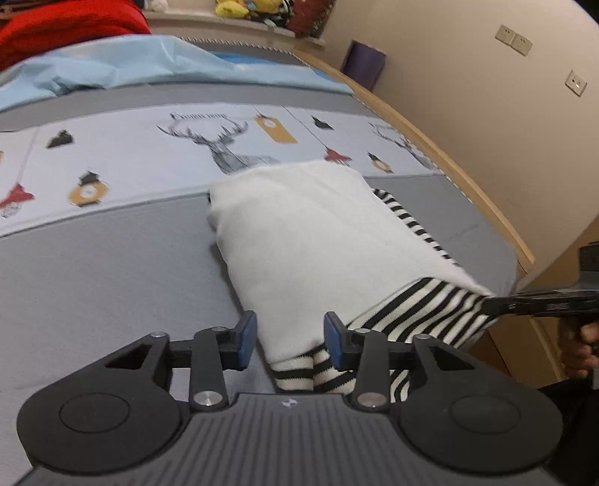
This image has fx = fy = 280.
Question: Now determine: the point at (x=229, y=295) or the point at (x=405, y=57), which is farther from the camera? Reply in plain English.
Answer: Seen from the camera, of the point at (x=229, y=295) and the point at (x=405, y=57) the further one is the point at (x=405, y=57).

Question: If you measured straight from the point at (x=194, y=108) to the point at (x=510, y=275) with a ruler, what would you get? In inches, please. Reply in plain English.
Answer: Measured in 3D, the distance from the point at (x=194, y=108) to the point at (x=510, y=275) is 34 in.

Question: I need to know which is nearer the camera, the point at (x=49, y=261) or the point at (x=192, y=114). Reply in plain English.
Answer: Of the point at (x=49, y=261) and the point at (x=192, y=114), the shallower in depth is the point at (x=49, y=261).

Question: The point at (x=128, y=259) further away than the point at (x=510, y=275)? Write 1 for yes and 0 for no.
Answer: 0

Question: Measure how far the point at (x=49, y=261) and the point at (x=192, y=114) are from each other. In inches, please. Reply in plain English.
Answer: The direct distance between the point at (x=49, y=261) and the point at (x=192, y=114) works out to 17 in.

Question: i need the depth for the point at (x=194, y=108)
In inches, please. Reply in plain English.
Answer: The distance from the camera to the point at (x=194, y=108) comes out to 21 in.

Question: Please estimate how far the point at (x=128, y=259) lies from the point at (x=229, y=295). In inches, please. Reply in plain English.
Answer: The direct distance between the point at (x=128, y=259) and the point at (x=229, y=295) works out to 5 in.

